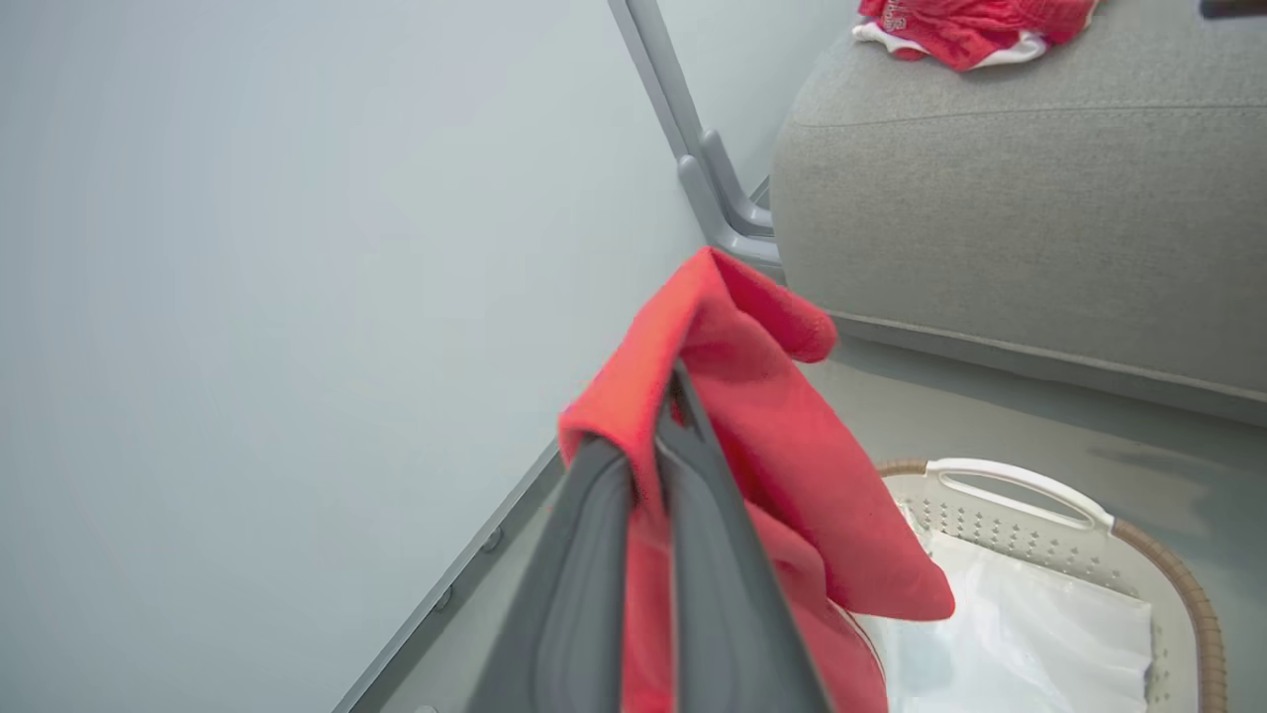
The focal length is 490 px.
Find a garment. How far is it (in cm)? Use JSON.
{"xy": [978, 33], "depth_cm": 34.2}
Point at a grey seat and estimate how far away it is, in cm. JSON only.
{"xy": [1018, 204], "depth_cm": 35.5}
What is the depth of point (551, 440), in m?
0.708
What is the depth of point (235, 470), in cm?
44.7
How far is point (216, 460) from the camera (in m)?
0.435
